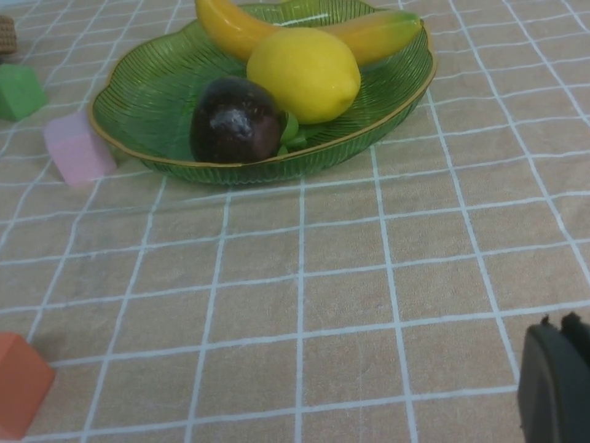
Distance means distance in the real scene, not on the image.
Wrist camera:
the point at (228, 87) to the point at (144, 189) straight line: 10.0 cm
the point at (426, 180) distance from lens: 34.8 cm
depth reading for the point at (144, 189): 39.4 cm
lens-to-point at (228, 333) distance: 28.6 cm
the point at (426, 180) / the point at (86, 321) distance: 21.3 cm
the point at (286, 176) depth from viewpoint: 35.1 cm
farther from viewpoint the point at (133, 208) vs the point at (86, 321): the point at (133, 208)
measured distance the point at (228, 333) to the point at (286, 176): 11.1 cm
